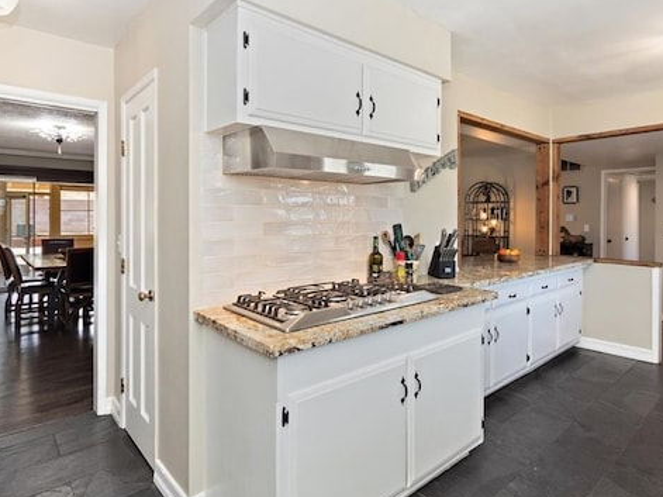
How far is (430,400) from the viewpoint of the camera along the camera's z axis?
2022 mm

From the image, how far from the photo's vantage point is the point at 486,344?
2858 millimetres

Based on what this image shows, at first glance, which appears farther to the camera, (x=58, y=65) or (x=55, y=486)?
(x=58, y=65)

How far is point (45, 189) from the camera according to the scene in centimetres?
905

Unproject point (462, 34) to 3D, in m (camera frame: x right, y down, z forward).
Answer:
(0.85, -1.39, 2.61)

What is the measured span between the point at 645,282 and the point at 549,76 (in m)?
2.08

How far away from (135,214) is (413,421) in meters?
1.87

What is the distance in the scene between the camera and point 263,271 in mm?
2114

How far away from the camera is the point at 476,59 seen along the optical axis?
303cm

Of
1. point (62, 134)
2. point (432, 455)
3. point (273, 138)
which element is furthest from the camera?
point (62, 134)

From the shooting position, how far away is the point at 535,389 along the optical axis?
10.5ft

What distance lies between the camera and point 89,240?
9.58 m

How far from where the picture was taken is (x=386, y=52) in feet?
7.19

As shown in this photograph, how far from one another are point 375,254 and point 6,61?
2448 millimetres

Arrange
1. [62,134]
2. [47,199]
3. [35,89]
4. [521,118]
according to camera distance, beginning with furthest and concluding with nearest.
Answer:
[47,199] > [62,134] > [521,118] > [35,89]

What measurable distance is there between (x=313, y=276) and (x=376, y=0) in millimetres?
1508

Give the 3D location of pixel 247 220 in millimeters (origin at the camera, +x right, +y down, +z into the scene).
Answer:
(-401, -139, 2049)

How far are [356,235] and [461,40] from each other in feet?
4.93

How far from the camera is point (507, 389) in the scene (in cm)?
322

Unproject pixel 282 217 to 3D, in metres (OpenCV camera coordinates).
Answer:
(-0.25, -0.16, 2.18)

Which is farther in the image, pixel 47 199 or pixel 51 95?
pixel 47 199

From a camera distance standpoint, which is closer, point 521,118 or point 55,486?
point 55,486

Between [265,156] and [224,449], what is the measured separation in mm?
1226
